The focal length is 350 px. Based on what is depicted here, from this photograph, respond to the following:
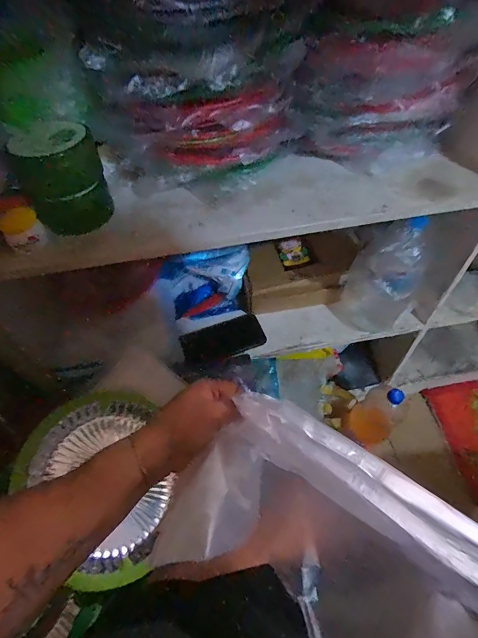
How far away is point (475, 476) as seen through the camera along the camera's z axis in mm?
947

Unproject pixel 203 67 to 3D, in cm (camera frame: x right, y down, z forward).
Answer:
(-4.1, -29.0, 40.3)

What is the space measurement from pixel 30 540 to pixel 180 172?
0.442 metres

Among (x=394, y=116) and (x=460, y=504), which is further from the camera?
(x=460, y=504)

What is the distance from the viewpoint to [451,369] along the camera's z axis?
0.956 meters

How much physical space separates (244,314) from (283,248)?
16.5cm

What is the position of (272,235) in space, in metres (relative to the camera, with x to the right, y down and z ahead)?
(0.045, -0.112, 0.470)

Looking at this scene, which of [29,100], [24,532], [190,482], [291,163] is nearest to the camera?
[24,532]

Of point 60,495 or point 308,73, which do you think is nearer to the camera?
point 60,495

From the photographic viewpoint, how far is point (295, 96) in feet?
1.478

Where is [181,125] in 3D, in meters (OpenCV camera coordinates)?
(-0.073, -0.245, 0.444)

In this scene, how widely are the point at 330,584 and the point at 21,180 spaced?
0.596 metres

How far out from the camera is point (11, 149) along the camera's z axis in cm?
41.2

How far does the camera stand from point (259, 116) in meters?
0.462

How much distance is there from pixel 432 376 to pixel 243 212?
0.772m

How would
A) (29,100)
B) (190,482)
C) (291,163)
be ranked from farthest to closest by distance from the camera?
(291,163) > (29,100) > (190,482)

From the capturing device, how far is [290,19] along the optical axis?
0.397m

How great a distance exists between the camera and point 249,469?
0.384 m

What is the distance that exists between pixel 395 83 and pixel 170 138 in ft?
0.944

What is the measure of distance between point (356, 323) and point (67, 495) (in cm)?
58.9

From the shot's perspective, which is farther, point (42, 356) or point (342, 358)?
point (342, 358)

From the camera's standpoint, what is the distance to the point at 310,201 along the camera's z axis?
494 mm

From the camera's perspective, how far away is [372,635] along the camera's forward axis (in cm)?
34.8
